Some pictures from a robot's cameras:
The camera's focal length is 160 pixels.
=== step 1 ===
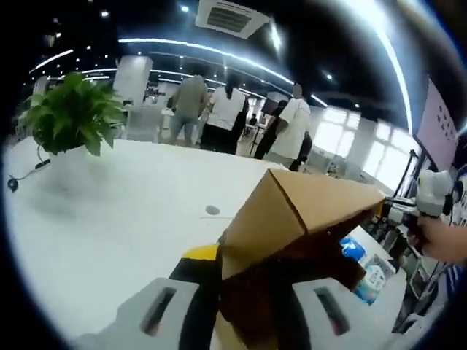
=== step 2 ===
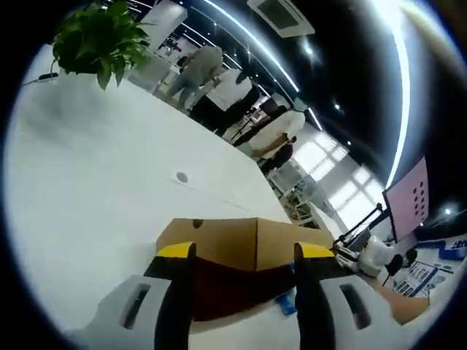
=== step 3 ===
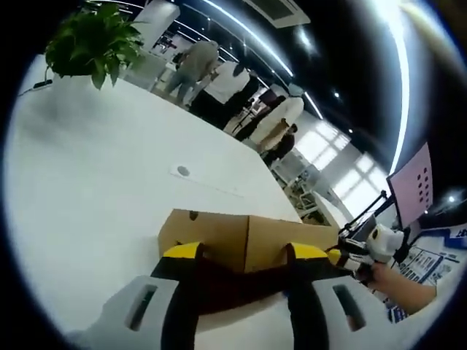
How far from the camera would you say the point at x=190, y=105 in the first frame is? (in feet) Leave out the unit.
7.3
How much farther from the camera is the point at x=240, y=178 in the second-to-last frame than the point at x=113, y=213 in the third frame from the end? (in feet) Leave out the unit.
1.7
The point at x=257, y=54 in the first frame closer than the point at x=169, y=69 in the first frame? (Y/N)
Y
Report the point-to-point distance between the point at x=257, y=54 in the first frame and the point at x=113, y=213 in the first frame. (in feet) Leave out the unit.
13.7
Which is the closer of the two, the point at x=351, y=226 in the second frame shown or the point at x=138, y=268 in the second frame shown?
point at x=138, y=268 in the second frame shown
